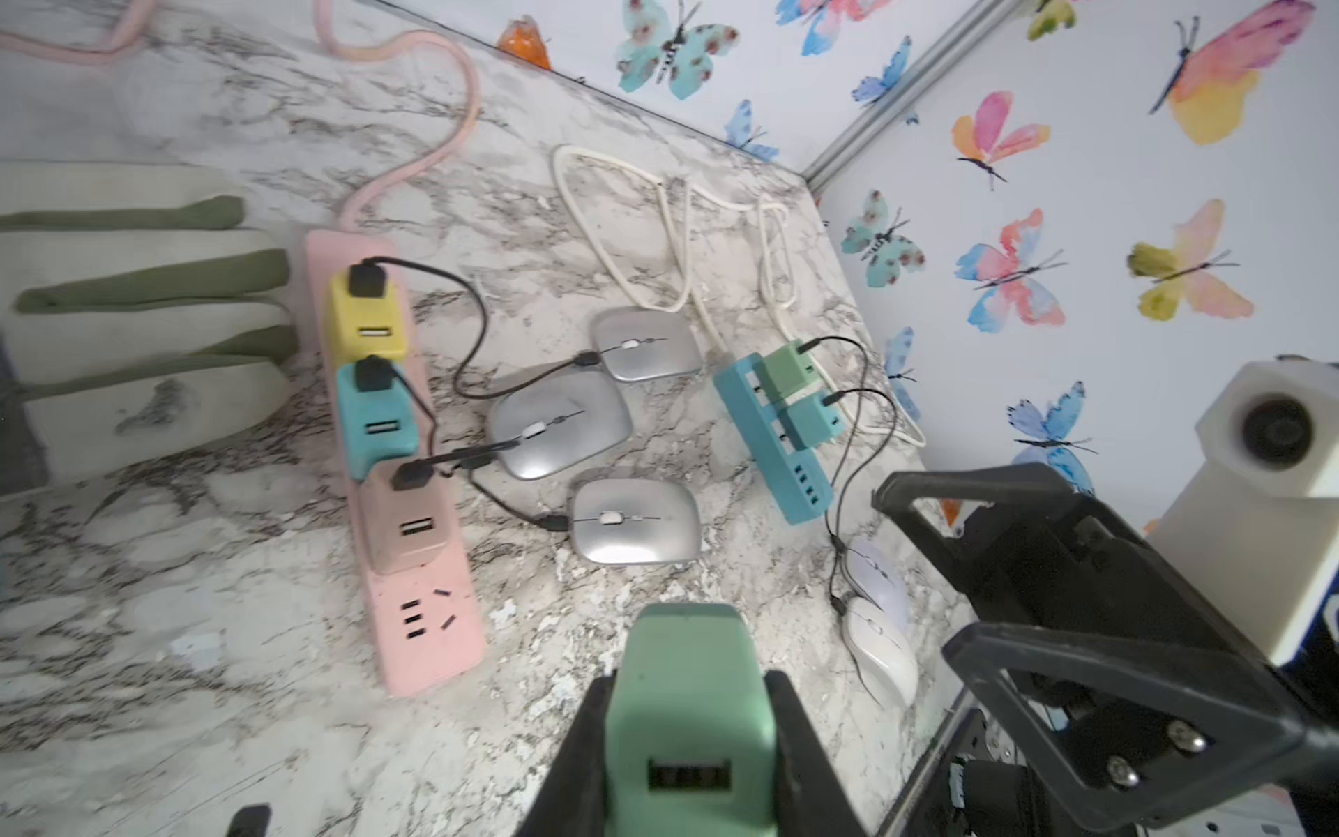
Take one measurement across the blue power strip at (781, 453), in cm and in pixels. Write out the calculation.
Actual size ≈ 15.6 cm
Edge pixels: (734, 364), (816, 517)
Size in pixels = √((816 − 734)² + (517 − 364)²) = 174 px
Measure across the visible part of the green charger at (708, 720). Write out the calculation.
Actual size ≈ 2.5 cm
Edge pixels: (604, 720), (775, 720)
Size in pixels = 775 − 604 = 171 px
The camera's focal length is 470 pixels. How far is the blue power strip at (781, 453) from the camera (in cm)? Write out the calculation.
Depth = focal length × actual size / size in pixels = 470 × 15.6 / 174 = 42.1 cm
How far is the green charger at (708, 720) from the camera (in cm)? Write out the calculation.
Depth = focal length × actual size / size in pixels = 470 × 2.5 / 171 = 6.9 cm
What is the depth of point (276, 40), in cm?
30.1
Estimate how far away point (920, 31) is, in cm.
62.4
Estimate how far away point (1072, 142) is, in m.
0.593
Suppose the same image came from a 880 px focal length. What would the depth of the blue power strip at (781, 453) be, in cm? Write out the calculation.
Depth = focal length × actual size / size in pixels = 880 × 15.6 / 174 = 78.9 cm
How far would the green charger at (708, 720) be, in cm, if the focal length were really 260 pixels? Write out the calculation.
Depth = focal length × actual size / size in pixels = 260 × 2.5 / 171 = 3.8 cm
